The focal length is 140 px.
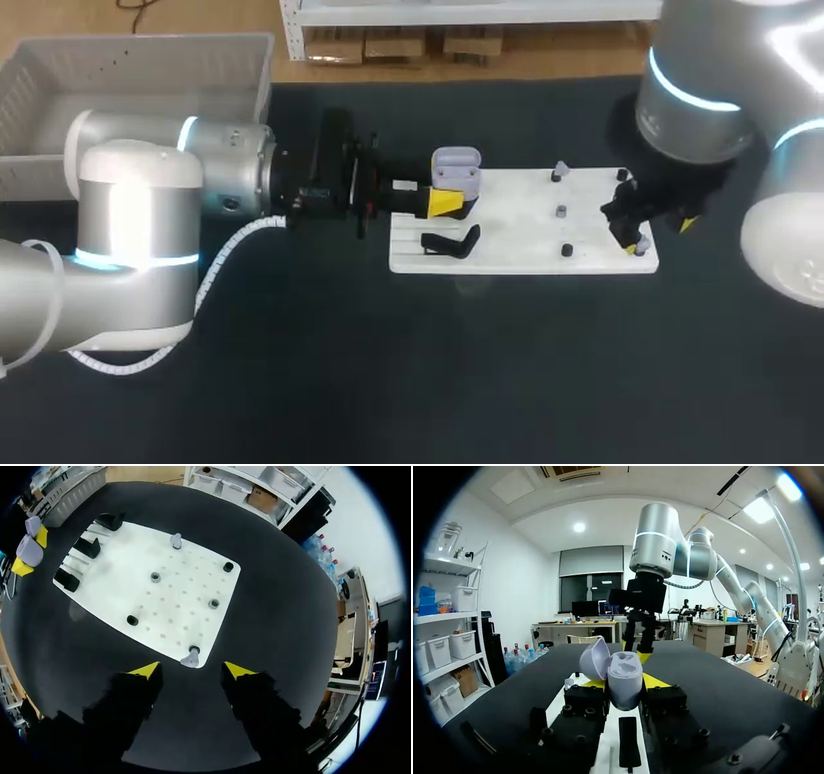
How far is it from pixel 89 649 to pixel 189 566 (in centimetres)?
18.3

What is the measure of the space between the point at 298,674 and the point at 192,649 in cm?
21.6

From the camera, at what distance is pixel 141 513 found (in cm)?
18.7

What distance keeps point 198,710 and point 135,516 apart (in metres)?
0.340

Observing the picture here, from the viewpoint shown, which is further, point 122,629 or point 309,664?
point 309,664

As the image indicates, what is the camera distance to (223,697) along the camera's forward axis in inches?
6.35

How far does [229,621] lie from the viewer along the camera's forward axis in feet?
0.586

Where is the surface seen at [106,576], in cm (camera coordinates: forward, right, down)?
(15.4, -12.6, -5.5)

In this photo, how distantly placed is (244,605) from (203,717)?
6.82 inches

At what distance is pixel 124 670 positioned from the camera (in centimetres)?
14.7

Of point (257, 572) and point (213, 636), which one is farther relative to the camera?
point (257, 572)

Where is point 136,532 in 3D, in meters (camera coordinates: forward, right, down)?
(0.172, -0.098, -0.132)

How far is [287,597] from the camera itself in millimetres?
205

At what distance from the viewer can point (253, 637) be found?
0.595ft

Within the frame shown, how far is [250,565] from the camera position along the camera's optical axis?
0.201 metres

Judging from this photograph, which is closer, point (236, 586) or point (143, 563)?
point (143, 563)

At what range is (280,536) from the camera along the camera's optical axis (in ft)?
0.773

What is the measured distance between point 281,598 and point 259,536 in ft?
0.440

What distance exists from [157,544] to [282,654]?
0.861 ft

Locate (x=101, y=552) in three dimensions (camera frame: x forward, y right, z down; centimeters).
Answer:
(15.7, -14.9, -9.9)

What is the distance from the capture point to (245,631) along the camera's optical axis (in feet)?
0.592

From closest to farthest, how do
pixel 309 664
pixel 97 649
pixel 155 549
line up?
pixel 97 649
pixel 155 549
pixel 309 664

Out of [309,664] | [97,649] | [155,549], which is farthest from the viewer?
[309,664]
